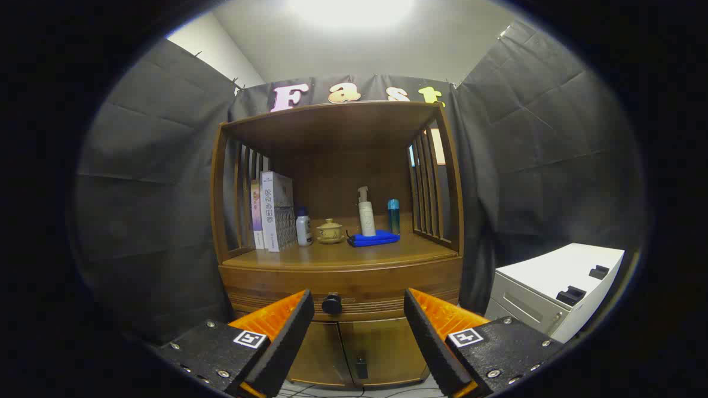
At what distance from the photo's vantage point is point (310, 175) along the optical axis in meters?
0.658

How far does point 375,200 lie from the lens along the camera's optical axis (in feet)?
2.159

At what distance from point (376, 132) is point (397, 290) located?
1.464 ft

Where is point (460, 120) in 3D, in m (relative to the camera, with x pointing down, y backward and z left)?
(-0.698, -1.207, -0.799)

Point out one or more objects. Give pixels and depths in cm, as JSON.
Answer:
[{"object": "dark cap", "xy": [303, 212], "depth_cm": 52.8}, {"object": "low tan lidded pot", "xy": [330, 231], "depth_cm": 52.7}, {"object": "drawer", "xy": [376, 288], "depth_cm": 30.4}, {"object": "white pump bottle", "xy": [366, 212], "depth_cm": 57.1}, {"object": "blue bottle", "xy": [393, 216], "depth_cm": 56.3}, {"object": "wooden cabinet", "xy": [340, 273], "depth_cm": 30.9}]

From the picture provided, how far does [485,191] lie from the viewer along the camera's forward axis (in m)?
0.948

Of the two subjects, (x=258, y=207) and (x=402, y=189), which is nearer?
(x=258, y=207)

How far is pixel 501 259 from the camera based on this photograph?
784mm

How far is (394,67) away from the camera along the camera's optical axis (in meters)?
1.469

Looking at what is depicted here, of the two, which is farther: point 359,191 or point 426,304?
point 359,191

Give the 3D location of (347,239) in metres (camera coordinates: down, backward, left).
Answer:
(0.134, -0.554, 0.019)

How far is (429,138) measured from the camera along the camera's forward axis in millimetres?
441

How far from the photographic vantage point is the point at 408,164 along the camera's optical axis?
25.75 inches

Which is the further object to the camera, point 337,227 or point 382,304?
point 337,227

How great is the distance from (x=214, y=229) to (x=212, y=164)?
0.516 ft

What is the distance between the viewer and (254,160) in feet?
1.724

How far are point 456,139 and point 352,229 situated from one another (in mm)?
1125

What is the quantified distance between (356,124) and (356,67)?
63.76 inches
